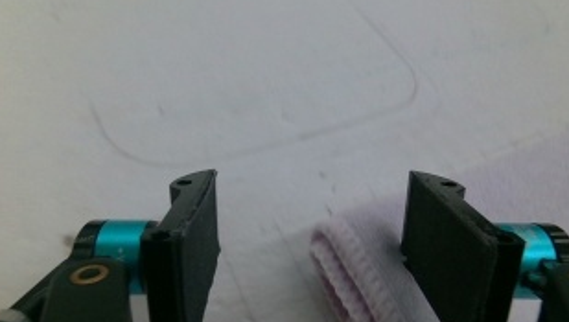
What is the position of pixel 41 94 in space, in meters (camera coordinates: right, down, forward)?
(-0.089, -0.024, 0.145)

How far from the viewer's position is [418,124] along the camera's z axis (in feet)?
0.576

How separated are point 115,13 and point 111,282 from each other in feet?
0.508

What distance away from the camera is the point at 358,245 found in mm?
95

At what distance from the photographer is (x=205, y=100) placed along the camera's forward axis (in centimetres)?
15.9

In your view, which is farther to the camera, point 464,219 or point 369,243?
point 369,243

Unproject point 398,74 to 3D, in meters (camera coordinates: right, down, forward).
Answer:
(0.054, -0.041, 0.196)

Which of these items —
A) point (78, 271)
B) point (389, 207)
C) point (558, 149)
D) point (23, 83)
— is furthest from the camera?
point (558, 149)

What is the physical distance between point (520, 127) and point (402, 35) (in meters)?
0.075

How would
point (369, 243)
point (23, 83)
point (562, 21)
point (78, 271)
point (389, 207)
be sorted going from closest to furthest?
point (78, 271), point (369, 243), point (389, 207), point (23, 83), point (562, 21)

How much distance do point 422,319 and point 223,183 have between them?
0.075 metres

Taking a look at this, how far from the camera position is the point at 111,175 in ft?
0.424

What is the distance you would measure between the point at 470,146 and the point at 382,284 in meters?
0.107

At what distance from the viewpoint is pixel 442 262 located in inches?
3.24

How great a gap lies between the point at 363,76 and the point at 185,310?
146 millimetres

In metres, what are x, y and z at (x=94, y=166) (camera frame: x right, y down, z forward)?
(-0.063, 0.002, 0.130)

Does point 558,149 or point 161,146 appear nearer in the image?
point 161,146

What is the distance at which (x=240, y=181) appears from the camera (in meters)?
0.138

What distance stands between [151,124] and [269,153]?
0.045 metres

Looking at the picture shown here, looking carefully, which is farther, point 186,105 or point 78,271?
point 186,105

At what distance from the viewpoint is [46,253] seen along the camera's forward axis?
0.109 m

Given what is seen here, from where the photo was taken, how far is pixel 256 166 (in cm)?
14.4

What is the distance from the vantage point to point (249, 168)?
0.467ft
